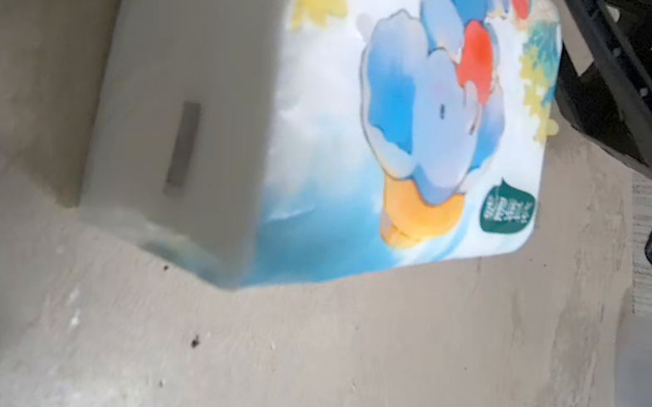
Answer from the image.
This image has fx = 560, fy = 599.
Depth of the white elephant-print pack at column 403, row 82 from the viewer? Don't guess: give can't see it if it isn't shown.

0.114 m.

